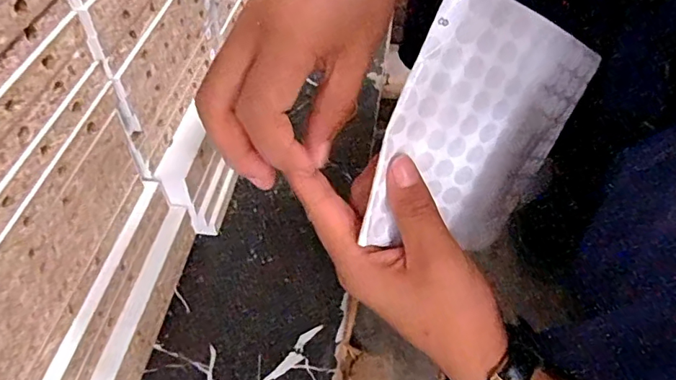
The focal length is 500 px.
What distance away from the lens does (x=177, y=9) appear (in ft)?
1.212

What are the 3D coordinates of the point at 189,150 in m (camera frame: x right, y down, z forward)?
(-0.112, -0.030, 0.390)

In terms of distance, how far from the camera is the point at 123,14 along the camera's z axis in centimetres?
30.0

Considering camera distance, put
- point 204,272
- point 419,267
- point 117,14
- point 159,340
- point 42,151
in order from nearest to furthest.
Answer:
1. point 419,267
2. point 42,151
3. point 117,14
4. point 159,340
5. point 204,272

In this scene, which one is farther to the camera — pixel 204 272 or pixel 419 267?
pixel 204 272

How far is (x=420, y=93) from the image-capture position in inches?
8.68

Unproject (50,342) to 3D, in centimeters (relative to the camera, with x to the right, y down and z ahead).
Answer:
(-15.5, 8.2, 28.3)

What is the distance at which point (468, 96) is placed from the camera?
0.223 meters

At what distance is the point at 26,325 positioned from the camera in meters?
0.259

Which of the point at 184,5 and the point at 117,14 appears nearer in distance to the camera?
the point at 117,14

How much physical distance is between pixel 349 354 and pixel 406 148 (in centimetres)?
21.6

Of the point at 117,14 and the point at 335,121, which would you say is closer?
the point at 335,121

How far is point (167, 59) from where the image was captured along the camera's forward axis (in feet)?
1.188

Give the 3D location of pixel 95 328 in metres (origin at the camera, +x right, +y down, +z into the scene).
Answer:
(-0.144, 0.083, 0.311)

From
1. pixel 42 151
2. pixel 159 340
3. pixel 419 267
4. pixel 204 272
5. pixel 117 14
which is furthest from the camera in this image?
pixel 204 272

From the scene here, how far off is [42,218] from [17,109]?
55 mm

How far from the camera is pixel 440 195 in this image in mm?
247

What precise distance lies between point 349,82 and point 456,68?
0.049 metres

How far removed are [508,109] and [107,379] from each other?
27.6 centimetres

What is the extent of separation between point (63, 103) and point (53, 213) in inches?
2.19

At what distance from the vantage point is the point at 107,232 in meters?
0.327

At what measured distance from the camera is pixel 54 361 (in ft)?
0.936

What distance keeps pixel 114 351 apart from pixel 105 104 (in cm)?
15.1
